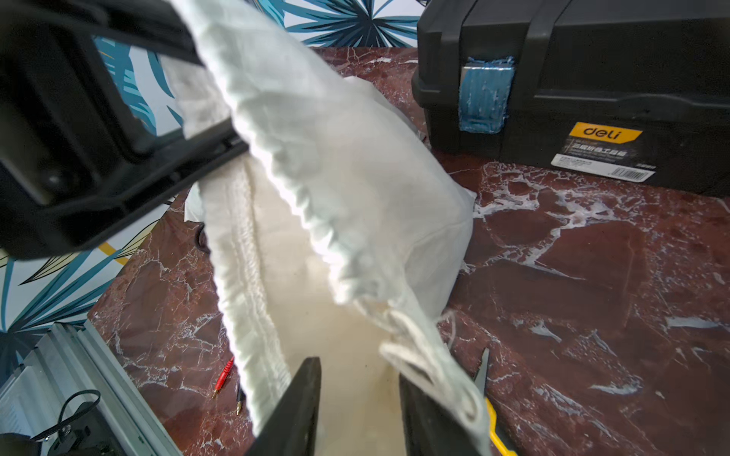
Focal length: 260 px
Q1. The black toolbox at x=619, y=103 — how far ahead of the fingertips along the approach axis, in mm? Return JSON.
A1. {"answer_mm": 178}

